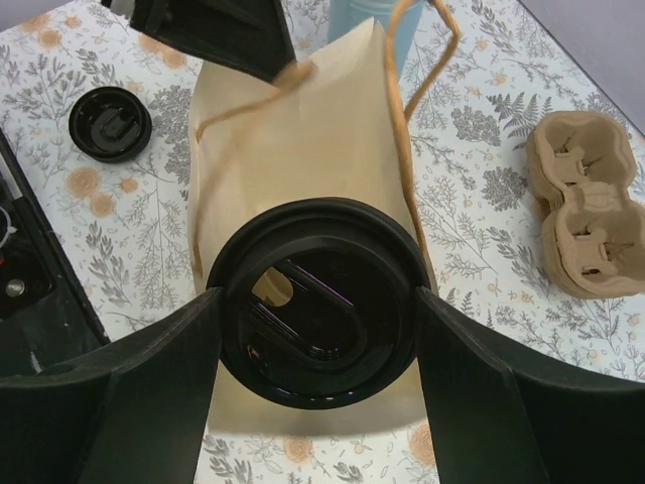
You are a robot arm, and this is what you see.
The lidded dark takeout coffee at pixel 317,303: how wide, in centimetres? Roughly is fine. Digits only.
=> 7
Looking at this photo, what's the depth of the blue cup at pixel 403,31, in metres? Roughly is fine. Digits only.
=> 0.43
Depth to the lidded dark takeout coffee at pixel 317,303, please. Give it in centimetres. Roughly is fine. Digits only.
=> 14
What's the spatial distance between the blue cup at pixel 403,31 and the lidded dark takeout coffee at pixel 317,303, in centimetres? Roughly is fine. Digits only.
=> 39
